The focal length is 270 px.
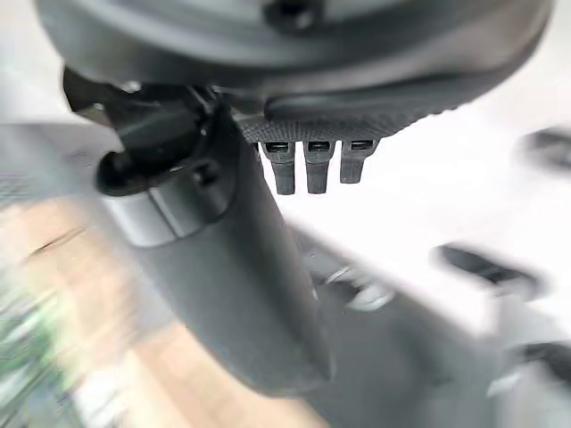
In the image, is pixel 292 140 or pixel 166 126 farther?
pixel 292 140

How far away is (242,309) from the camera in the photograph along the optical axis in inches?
2.97

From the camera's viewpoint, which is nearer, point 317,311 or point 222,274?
point 222,274

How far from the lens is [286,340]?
8.6cm

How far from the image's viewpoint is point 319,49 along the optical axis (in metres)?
0.046

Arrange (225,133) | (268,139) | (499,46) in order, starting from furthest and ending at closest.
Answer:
(268,139)
(225,133)
(499,46)

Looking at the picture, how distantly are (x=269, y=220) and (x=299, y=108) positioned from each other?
31mm

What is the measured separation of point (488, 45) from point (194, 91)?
0.056m

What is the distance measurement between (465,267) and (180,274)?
66.9 cm

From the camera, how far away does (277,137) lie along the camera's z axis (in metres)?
0.089

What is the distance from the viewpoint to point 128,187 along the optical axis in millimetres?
60

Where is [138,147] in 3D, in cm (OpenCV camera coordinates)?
(-3.3, -1.7, 6.2)

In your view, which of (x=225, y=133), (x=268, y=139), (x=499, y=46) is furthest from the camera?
(x=268, y=139)

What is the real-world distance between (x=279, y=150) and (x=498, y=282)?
24.58 inches

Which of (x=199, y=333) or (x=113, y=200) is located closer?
(x=113, y=200)

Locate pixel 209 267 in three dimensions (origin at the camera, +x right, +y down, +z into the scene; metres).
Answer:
(-0.019, 0.012, 0.068)

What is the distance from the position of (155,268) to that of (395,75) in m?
0.069

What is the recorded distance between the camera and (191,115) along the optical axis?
0.061 meters

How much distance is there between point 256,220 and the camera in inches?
2.87

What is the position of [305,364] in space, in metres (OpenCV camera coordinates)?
(0.008, 0.049, 0.093)

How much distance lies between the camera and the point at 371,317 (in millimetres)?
626

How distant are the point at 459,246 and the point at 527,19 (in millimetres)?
651

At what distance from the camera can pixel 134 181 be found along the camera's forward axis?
0.203ft
